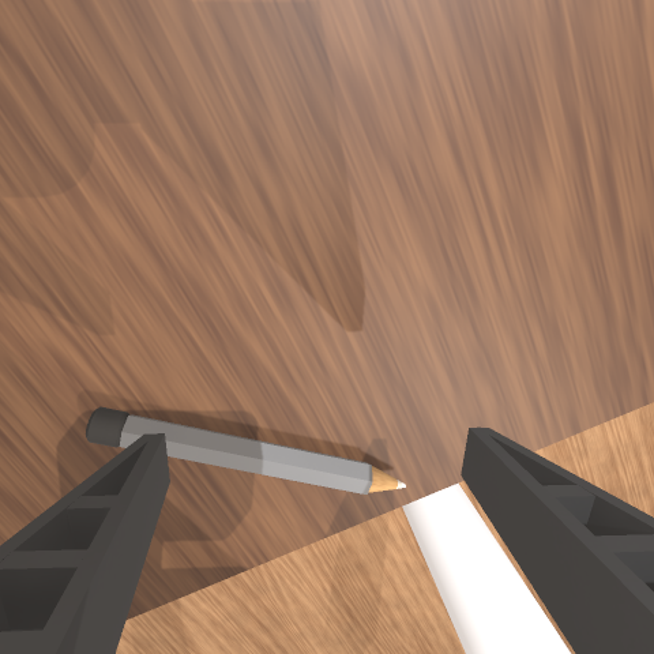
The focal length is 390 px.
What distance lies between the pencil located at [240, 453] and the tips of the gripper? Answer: 3.9 centimeters
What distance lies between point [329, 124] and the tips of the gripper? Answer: 7.9 centimeters
